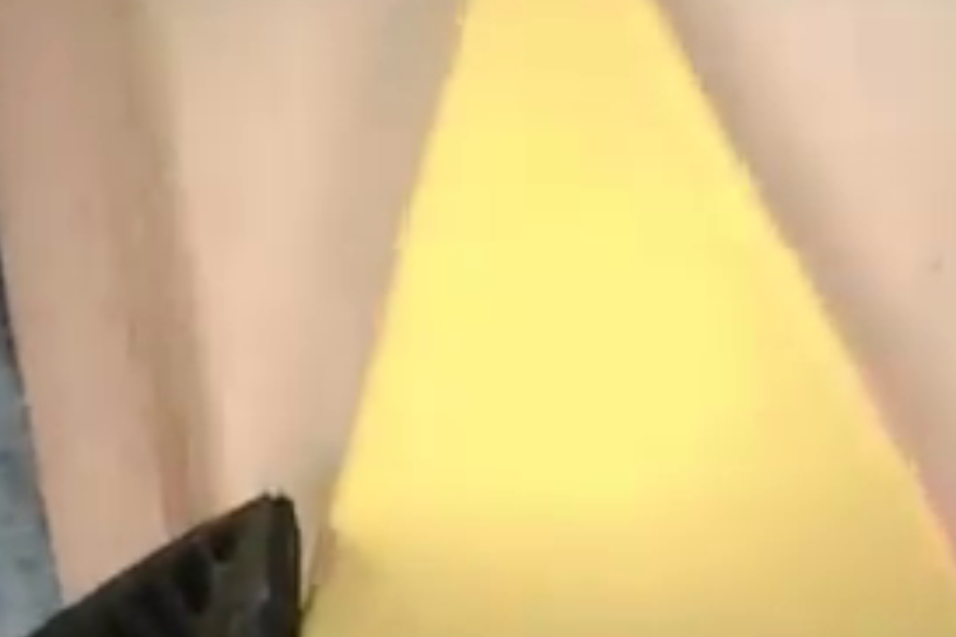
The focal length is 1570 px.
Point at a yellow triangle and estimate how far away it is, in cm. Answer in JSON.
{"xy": [635, 533], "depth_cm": 12.2}
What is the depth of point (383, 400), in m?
0.119
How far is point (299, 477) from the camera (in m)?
0.134
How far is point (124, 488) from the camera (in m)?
0.127
